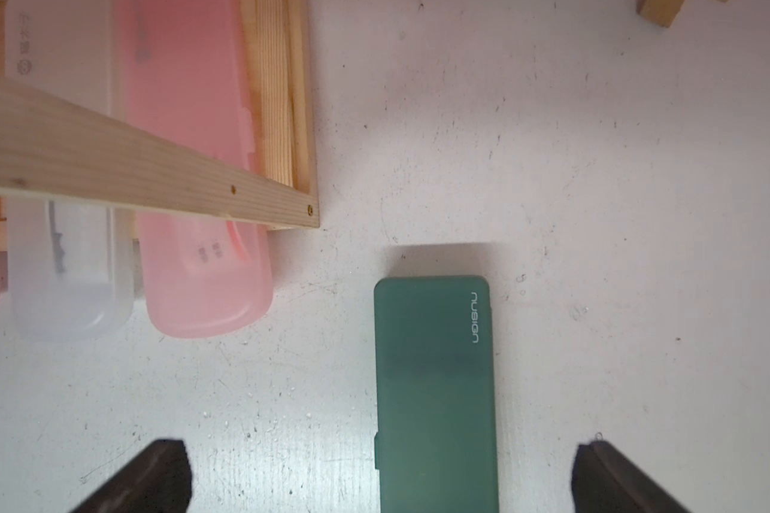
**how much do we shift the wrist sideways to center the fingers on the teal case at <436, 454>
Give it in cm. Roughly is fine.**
3 cm right

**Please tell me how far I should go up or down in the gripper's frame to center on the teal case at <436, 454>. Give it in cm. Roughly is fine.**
12 cm down

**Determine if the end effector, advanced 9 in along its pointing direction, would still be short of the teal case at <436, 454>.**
no

